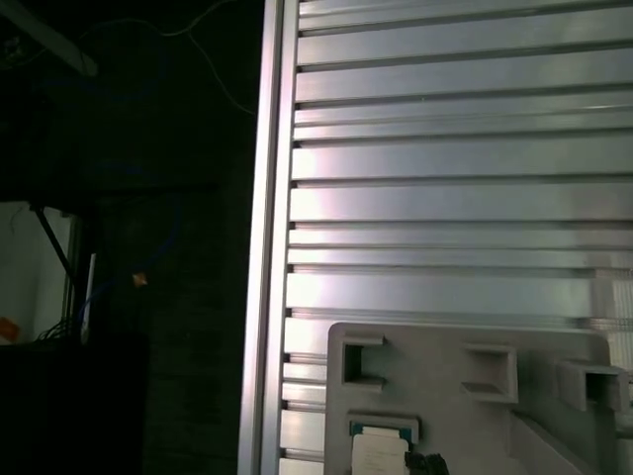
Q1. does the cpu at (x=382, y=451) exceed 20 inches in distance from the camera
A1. no

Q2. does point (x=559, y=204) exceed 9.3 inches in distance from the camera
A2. yes

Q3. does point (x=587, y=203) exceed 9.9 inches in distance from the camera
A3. yes

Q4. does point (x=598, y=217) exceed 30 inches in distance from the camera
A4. no

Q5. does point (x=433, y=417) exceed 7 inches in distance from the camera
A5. yes

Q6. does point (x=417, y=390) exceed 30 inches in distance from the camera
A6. no

